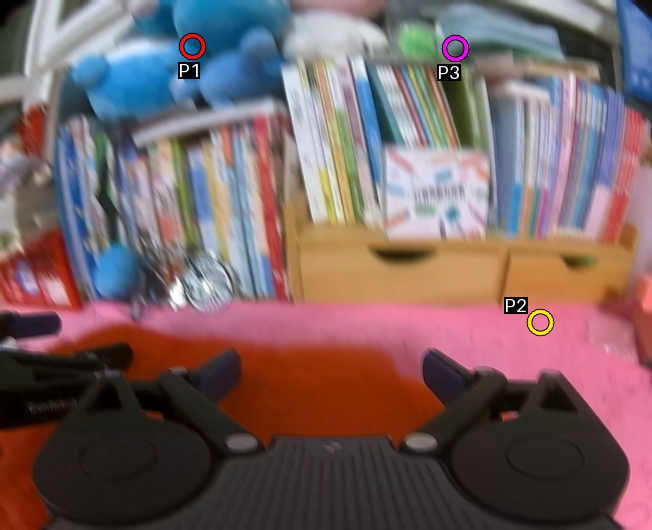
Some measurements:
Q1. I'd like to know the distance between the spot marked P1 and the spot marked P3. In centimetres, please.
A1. 32.9 cm

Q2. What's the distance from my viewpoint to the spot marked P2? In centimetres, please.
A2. 28.9 cm

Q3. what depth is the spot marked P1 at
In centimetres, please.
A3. 26.1 cm

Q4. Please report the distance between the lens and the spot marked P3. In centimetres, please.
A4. 28.2 cm

